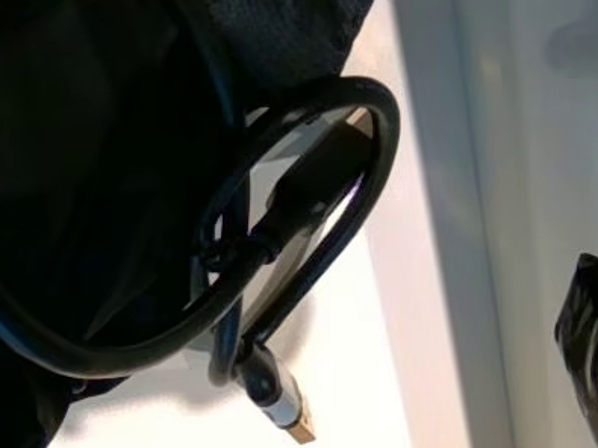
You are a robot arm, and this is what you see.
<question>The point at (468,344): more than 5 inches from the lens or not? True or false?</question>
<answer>true</answer>
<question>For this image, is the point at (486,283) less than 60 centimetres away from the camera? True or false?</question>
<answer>true</answer>
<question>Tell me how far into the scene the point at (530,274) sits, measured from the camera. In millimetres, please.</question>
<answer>228 millimetres</answer>
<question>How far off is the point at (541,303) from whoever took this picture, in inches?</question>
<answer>9.0 inches</answer>
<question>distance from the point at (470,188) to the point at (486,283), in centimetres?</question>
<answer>2.6 centimetres</answer>
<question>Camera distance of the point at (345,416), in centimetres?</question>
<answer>24.9 centimetres</answer>
